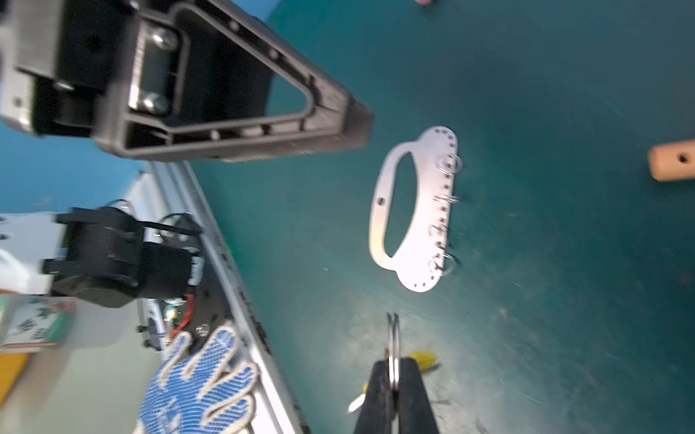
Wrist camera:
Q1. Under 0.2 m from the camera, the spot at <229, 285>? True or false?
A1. False.

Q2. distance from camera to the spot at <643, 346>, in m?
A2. Roughly 0.189 m.

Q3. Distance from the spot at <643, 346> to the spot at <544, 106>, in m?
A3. Roughly 0.182 m.

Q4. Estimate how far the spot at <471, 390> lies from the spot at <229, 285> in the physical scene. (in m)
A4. Roughly 0.310 m.

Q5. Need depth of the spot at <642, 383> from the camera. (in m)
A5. Roughly 0.185 m.

